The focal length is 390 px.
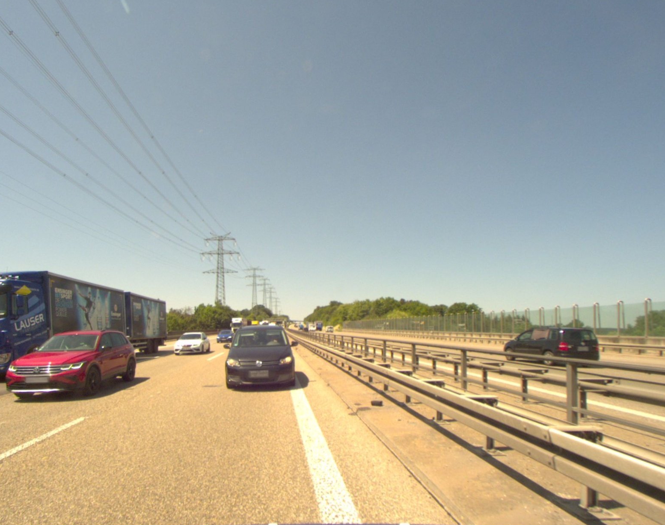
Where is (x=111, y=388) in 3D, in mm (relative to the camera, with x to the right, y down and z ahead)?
(-6497, 3612, 10121)

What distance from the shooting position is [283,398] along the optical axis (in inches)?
337

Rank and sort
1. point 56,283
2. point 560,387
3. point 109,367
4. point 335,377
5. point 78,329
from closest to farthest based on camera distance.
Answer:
point 560,387, point 109,367, point 335,377, point 56,283, point 78,329

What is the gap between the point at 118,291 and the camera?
19744 mm

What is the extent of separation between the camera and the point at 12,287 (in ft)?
37.4

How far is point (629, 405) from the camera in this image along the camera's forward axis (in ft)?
17.0

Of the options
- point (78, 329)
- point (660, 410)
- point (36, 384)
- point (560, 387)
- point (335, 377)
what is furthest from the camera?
point (78, 329)

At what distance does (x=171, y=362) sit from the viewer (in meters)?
18.3

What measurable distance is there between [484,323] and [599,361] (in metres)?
33.9

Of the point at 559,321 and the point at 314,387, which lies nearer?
the point at 314,387

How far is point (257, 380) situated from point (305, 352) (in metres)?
13.9

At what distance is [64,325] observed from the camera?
46.1 ft

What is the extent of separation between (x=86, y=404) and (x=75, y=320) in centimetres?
887

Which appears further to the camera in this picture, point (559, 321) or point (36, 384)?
point (559, 321)

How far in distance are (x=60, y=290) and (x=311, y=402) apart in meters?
12.2

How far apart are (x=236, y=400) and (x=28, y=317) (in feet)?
29.9

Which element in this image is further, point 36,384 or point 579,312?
point 579,312

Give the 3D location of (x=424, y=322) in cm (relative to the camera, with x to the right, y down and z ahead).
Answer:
(1416, 993, 6523)

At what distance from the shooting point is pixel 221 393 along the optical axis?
30.4 feet

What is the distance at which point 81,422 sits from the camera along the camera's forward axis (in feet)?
20.4

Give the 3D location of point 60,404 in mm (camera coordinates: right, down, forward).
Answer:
(-6350, 3234, 7812)

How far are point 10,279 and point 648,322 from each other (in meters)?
35.0

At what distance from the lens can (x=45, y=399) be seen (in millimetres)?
8498
